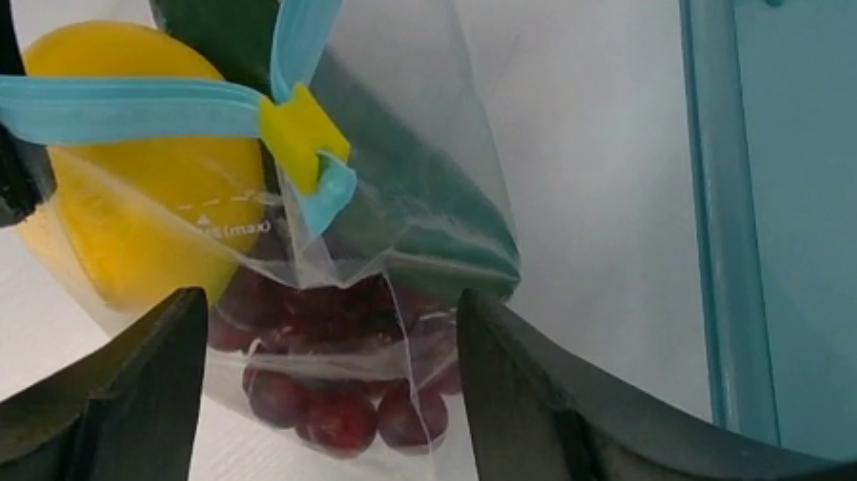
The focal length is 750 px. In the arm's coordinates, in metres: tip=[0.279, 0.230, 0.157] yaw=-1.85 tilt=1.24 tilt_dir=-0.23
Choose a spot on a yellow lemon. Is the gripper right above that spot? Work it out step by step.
Yellow lemon: at (153, 212)
Spot straight below the gripper: (386, 398)
Offset right in the image ≈ -0.040 m
Offset up in the image ≈ 0.024 m
Image right, in the arm's axes = (cos(yaw), sin(yaw)) = (cos(-1.85), sin(-1.85)) = (-0.276, -0.961)
Image up, in the arm's axes = (-sin(yaw), cos(yaw)) = (0.961, -0.276)
Move = offset right * image right + offset up * image up = -0.040 * (-0.276, -0.961) + 0.024 * (0.961, -0.276) = (0.034, 0.032) m
New position = tip + move = (0.279, 0.230) + (0.034, 0.032) = (0.313, 0.262) m
Distance to move = sqrt(0.034^2 + 0.032^2) = 0.047 m
Lined up (within 0.02 m)? 0.047 >= 0.02, so no
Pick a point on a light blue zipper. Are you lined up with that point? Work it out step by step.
Light blue zipper: at (48, 111)
Spot straight below the gripper: (386, 398)
Offset right in the image ≈ -0.037 m
Offset up in the image ≈ 0.022 m
Image right, in the arm's axes = (cos(yaw), sin(yaw)) = (cos(-1.85), sin(-1.85)) = (-0.276, -0.961)
Image up, in the arm's axes = (-sin(yaw), cos(yaw)) = (0.961, -0.276)
Move = offset right * image right + offset up * image up = -0.037 * (-0.276, -0.961) + 0.022 * (0.961, -0.276) = (0.031, 0.029) m
New position = tip + move = (0.279, 0.230) + (0.031, 0.029) = (0.310, 0.259) m
Distance to move = sqrt(0.031^2 + 0.029^2) = 0.042 m
Lined up (within 0.02 m)? 0.042 >= 0.02, so no
